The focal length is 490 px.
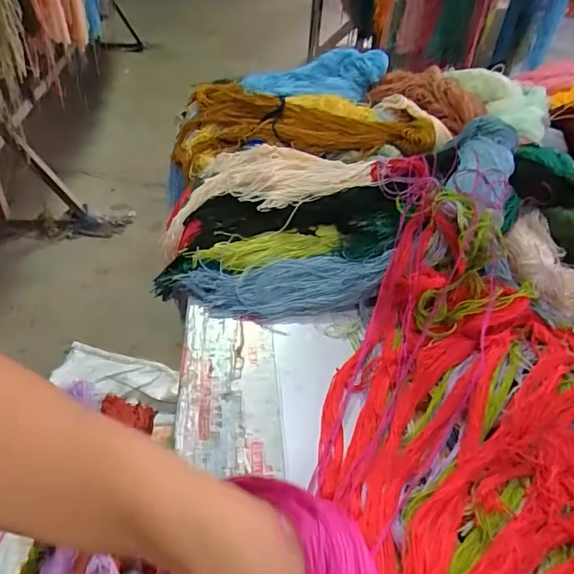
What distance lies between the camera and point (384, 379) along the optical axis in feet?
1.366

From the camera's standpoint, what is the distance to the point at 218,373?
0.426 m

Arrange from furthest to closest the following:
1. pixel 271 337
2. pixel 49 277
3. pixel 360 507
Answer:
1. pixel 49 277
2. pixel 271 337
3. pixel 360 507

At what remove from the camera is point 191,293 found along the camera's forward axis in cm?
49.7

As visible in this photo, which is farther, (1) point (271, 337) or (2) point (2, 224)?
(2) point (2, 224)

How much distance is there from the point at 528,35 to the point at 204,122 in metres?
1.203

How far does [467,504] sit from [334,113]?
1.776 feet

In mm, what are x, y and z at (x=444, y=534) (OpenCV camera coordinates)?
(100, 157, 310)

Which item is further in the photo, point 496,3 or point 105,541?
point 496,3

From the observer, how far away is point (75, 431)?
261mm

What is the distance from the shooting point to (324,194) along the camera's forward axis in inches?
21.06

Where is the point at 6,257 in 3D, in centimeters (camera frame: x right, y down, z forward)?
(-81.6, -8.6, 141.9)

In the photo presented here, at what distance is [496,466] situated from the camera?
335mm

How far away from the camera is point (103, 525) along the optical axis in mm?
248

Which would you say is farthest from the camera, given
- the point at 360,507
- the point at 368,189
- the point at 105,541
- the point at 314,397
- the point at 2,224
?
the point at 2,224

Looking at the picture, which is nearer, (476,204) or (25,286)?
(476,204)

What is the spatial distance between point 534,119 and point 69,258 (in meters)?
1.155

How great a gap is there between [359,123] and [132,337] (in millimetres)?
788

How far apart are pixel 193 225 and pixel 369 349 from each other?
0.767ft

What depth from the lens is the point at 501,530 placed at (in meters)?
0.307

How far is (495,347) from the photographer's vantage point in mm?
408

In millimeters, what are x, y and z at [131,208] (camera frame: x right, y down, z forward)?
(-497, -250, 1560)

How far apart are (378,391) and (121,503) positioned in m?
0.234
